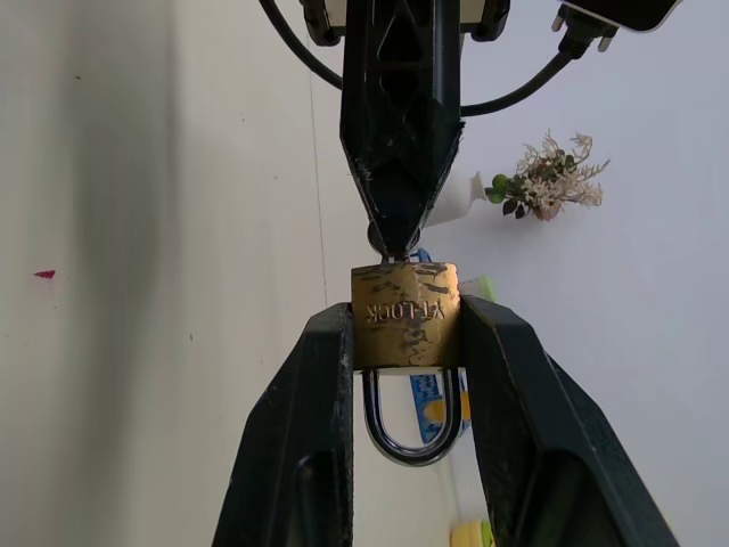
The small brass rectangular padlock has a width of 2.2 cm.
